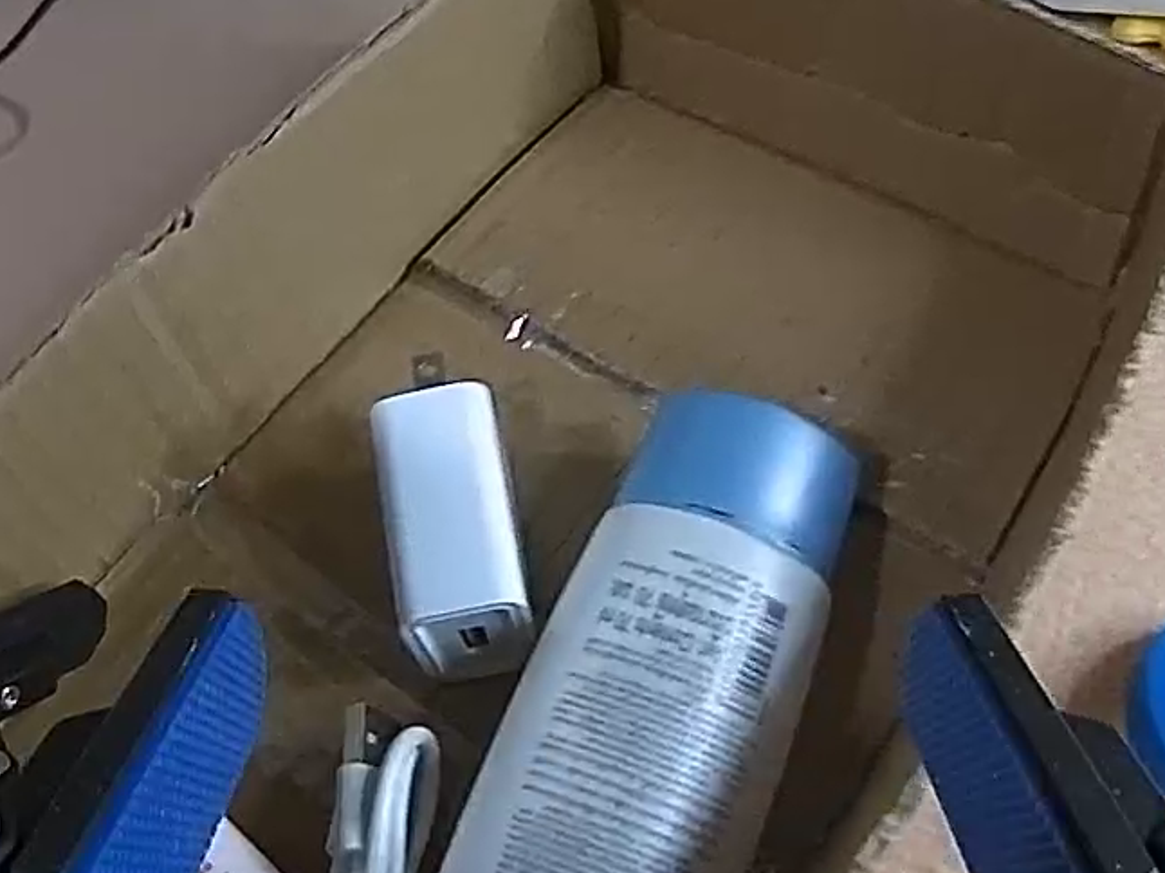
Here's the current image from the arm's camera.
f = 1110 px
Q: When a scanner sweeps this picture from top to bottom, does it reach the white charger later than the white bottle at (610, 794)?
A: No.
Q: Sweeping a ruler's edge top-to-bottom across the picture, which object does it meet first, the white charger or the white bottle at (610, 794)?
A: The white charger.
